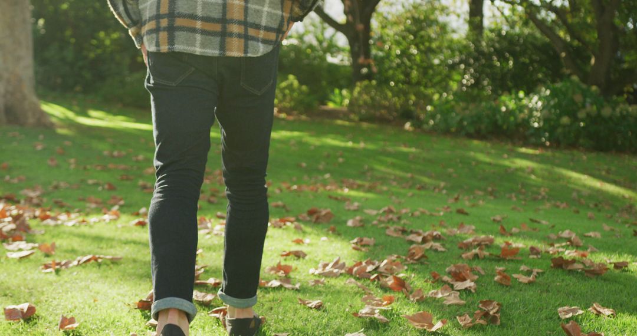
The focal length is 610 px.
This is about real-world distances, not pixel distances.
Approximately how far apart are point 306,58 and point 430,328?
19.8 m

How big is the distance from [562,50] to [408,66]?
14.5 ft

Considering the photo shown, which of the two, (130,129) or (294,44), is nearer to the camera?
(130,129)

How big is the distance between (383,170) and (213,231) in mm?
5318

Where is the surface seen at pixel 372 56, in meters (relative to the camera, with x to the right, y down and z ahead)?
(1.65, -3.40, 18.62)

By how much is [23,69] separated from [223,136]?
1122 cm

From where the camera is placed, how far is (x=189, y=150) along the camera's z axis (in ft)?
6.26

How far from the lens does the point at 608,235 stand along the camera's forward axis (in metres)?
4.99

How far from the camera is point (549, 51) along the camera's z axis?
53.1 ft

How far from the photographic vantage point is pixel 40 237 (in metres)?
4.57

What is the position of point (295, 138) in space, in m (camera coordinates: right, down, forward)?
(-0.50, -0.64, 13.17)

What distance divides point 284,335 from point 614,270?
2.15m

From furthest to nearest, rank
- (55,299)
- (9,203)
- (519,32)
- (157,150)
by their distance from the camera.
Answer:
1. (519,32)
2. (9,203)
3. (55,299)
4. (157,150)

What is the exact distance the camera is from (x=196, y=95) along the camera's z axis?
1908mm

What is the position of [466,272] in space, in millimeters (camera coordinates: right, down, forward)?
(797, 562, 3289)

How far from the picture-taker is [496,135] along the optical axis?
46.5 ft

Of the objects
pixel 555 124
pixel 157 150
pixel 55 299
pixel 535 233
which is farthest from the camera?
pixel 555 124

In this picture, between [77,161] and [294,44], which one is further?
[294,44]

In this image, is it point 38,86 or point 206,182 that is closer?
point 206,182

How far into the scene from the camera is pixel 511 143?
13.4 meters

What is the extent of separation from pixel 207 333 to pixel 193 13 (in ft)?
4.11

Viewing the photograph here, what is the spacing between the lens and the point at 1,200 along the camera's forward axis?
652 cm

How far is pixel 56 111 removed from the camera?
15.8 metres
